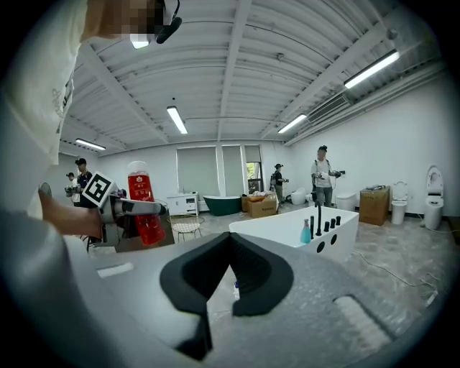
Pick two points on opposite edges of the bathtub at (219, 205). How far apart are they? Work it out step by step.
Actual size ≈ 109.2 cm
Edge pixels: (207, 205), (240, 206)
Apparent size = sqrt((240 - 207)^2 + (206 - 205)^2) = 33 px
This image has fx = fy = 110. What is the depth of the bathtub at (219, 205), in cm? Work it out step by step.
Distance = focal length * actual size / apparent size = 110 * 109.2 / 33 = 364.0 cm
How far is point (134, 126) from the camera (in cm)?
231.7
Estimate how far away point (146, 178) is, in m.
0.231
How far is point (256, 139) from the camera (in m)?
4.195
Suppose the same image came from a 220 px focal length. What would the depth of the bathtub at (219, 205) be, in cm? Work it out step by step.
Distance = focal length * actual size / apparent size = 220 * 109.2 / 33 = 728.0 cm
